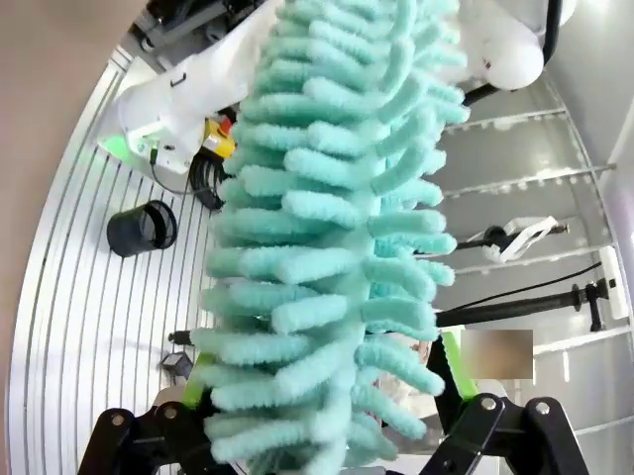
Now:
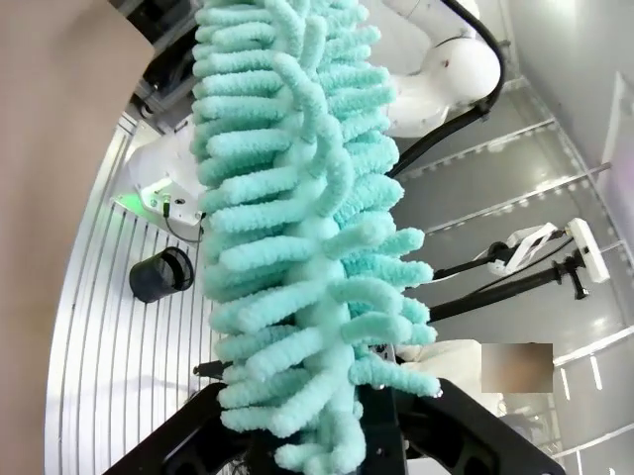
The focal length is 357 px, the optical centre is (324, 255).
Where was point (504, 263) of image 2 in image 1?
[500, 250]
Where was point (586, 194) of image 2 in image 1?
[587, 190]
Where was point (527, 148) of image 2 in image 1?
[534, 133]
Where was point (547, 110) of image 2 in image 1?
[560, 99]
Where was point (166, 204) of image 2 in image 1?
[154, 150]
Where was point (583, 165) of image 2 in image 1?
[588, 161]
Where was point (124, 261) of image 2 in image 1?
[103, 210]
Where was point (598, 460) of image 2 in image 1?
hidden
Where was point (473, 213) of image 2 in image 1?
[469, 187]
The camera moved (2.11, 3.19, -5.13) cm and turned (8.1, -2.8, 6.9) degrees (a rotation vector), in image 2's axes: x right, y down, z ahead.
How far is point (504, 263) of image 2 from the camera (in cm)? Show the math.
Match in image 1: (500, 250)
Lens distortion: too large to triangulate
Depth by eye ≈ 101.0 cm
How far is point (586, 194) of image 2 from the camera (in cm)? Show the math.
Match in image 1: (587, 190)
Lens distortion: too large to triangulate
Depth by eye ≈ 181.3 cm
